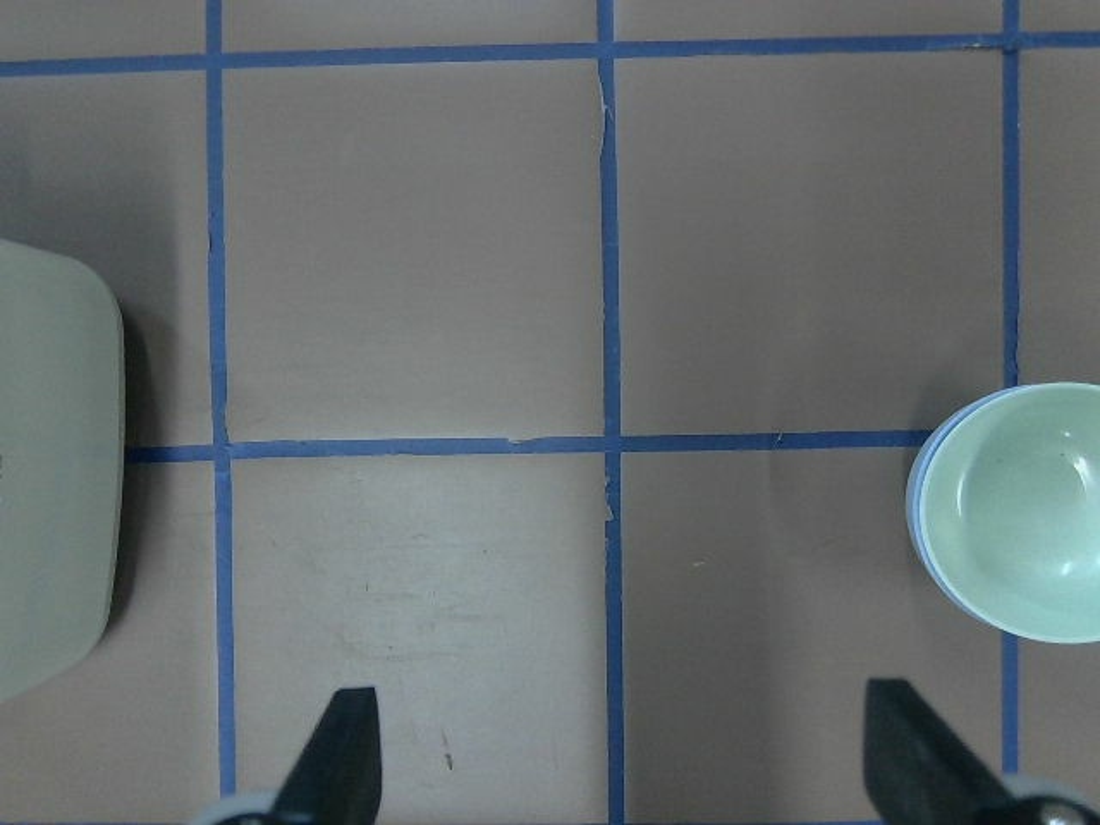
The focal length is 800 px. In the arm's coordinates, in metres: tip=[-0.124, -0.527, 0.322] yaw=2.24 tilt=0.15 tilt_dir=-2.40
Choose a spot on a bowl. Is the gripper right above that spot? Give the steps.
Bowl: at (1002, 497)
Going straight down, the gripper lands at: (586, 527)
Offset right in the image ≈ 0.251 m
Offset up in the image ≈ 0.014 m
Image right, in the arm's axes = (cos(yaw), sin(yaw)) = (cos(2.24), sin(2.24)) = (-0.620, 0.784)
Image up, in the arm's axes = (-sin(yaw), cos(yaw)) = (-0.784, -0.620)
Move = offset right * image right + offset up * image up = 0.251 * (-0.620, 0.784) + 0.014 * (-0.784, -0.620) = (-0.167, 0.188) m
Goal = tip + move = (-0.124, -0.527) + (-0.167, 0.188) = (-0.291, -0.339) m
Distance to move = sqrt((-0.167)^2 + 0.188^2) = 0.251 m
Lined up (within 0.02 m)? 0.251 >= 0.02, so no
